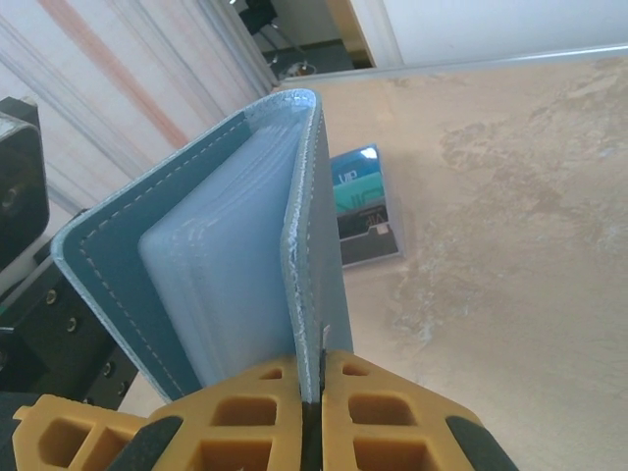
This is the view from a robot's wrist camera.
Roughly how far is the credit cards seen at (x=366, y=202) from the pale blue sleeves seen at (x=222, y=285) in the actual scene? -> 36.3 centimetres.
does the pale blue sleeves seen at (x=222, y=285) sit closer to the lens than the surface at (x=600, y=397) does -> Yes.
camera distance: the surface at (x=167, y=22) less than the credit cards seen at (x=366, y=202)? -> No.
